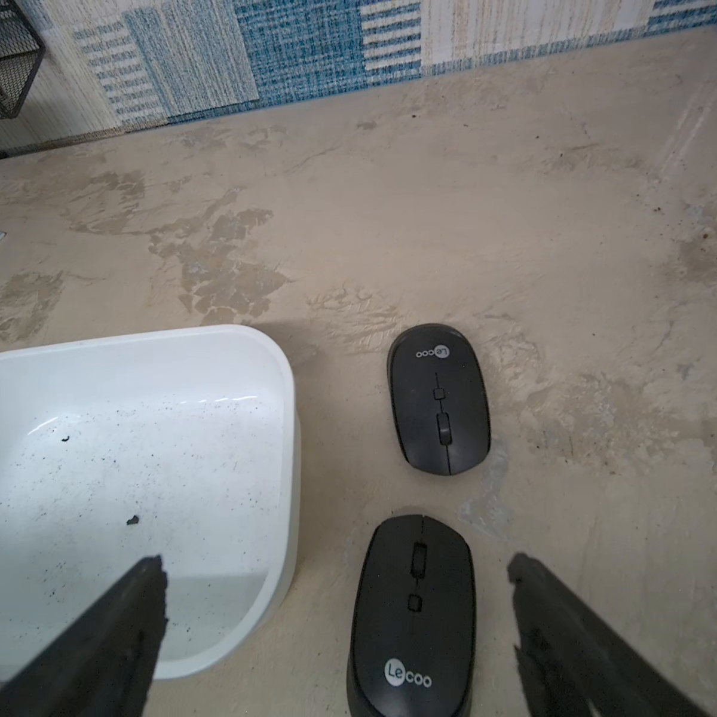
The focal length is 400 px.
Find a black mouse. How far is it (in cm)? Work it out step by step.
Pixel: (413, 618)
Opposite edges: (354, 614), (475, 620)
Size in pixels = √((475 - 354)² + (620 - 614)²) = 121 px
Actual size ≈ 5.8 cm
Depth = focal length · actual size / size in pixels = 400 · 5.8 / 121 = 19.2 cm
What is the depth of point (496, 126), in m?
0.419
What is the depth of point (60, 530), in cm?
27.3
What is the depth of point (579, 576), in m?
0.215
